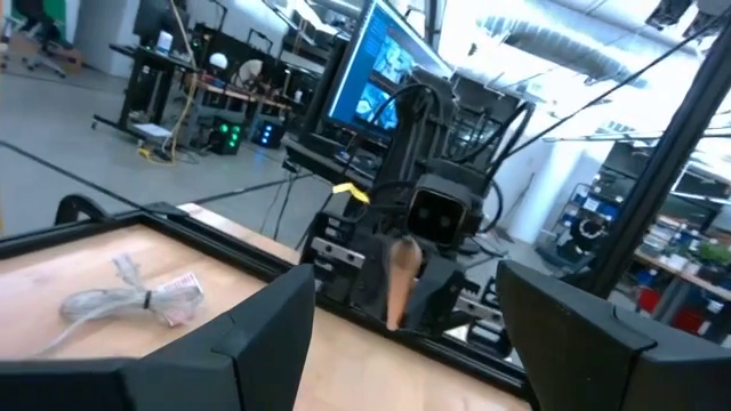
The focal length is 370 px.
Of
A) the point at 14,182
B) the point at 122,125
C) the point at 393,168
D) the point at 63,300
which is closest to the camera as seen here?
the point at 63,300

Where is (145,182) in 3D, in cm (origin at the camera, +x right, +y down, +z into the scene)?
(-187.9, -22.9, 309.7)

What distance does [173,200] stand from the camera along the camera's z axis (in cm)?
298.3

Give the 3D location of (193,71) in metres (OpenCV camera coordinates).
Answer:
(-1.970, -1.554, 4.138)

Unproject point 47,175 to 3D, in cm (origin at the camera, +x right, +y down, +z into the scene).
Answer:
(-224.3, -23.8, 255.6)

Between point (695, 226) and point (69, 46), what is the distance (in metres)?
9.103

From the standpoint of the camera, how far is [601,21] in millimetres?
3711

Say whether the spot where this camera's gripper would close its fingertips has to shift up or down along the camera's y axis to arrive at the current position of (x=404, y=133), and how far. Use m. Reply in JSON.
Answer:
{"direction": "up", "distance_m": 0.134}

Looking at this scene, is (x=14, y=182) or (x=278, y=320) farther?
(x=14, y=182)

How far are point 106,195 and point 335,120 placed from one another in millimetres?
2262

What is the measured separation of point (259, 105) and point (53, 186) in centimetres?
348.9

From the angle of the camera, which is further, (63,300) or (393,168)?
(393,168)

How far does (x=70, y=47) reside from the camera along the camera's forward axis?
5.350 m

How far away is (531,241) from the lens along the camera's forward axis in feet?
17.770

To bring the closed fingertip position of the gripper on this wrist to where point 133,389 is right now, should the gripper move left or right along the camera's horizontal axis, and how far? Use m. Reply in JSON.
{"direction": "left", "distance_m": 0.034}

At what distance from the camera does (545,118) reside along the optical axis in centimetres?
521.7

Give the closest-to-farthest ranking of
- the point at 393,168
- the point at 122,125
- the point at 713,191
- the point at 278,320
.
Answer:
the point at 278,320 < the point at 393,168 < the point at 122,125 < the point at 713,191

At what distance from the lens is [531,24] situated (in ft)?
12.836

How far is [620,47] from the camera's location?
3.710 metres

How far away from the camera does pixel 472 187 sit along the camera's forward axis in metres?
0.358

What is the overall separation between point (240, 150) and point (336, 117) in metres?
4.648

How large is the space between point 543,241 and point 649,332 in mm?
5850

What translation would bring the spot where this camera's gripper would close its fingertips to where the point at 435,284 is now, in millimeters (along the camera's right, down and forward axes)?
(38, 35, 155)

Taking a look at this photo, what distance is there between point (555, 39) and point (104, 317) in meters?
4.642

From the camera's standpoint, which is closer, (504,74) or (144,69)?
(144,69)

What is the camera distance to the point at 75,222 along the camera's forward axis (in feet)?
1.751

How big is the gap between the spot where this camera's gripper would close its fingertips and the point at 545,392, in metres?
0.046
